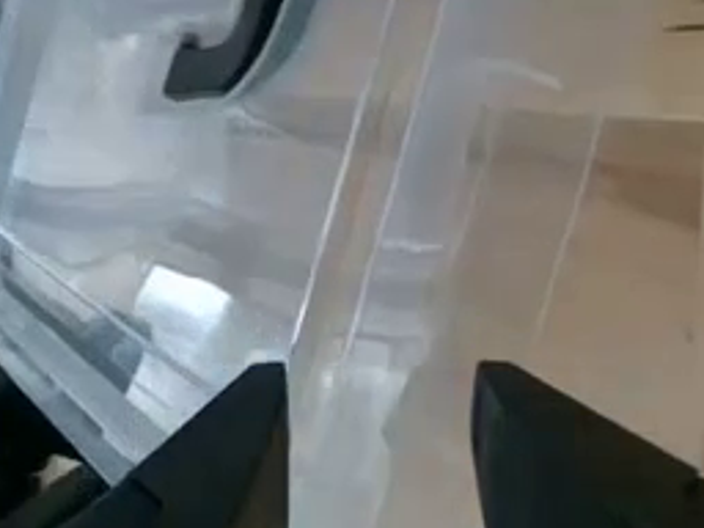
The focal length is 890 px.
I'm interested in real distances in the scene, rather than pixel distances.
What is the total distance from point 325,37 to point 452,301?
83mm

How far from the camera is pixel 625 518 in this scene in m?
0.072

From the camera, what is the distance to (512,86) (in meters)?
0.192

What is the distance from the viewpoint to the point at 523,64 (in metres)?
0.189

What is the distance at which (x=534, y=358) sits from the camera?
0.647 feet

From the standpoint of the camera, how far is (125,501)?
2.62 inches

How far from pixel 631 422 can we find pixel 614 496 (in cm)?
10.8

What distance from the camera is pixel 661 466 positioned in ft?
0.244

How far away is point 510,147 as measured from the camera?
0.195 m

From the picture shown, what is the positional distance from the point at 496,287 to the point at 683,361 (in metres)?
0.051

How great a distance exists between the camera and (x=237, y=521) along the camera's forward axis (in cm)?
6.5

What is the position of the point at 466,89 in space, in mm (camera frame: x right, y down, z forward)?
(26, -40, 205)

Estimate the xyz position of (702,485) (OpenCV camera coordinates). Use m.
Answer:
(0.027, 0.017, 0.071)

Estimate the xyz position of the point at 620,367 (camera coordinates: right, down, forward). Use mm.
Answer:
(52, 20, 177)

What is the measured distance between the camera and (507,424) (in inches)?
3.81
